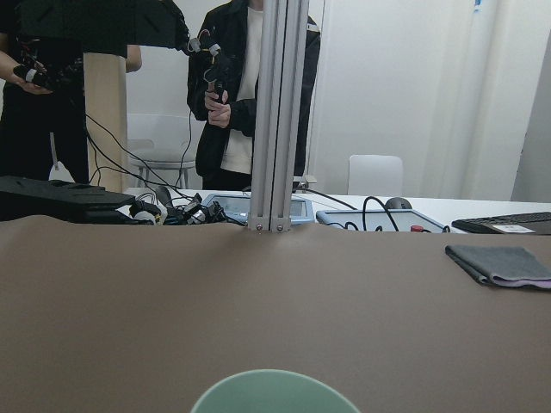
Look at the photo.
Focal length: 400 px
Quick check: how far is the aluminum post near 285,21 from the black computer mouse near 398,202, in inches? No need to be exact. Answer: 31 inches
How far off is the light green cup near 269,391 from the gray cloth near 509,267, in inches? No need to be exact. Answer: 18 inches
